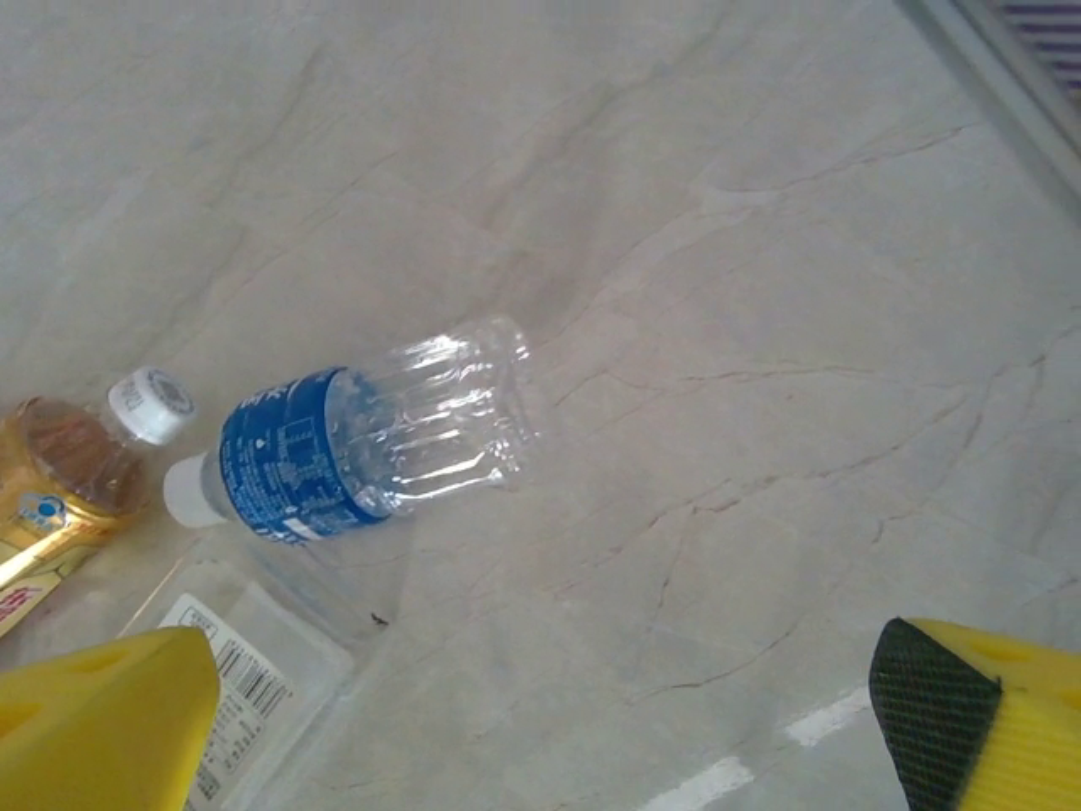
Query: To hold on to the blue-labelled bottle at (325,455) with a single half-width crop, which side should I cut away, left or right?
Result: Right.
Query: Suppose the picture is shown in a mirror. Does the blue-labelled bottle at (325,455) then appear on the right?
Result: Yes.
